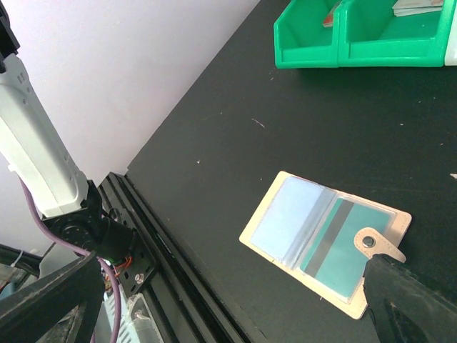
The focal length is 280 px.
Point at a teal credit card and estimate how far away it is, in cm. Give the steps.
Location: (332, 261)
Edges: (324, 284), (364, 205)
Size in the image = sqrt((364 - 324)^2 + (284 - 205)^2) = 89 px
Real size: about 8.6 cm
Distance from the camera = focal length * real size / size in the image = 280 * 8.6 / 89 = 27.1 cm
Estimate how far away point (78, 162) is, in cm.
69.9
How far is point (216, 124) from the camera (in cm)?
53.8
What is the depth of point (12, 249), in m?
0.666
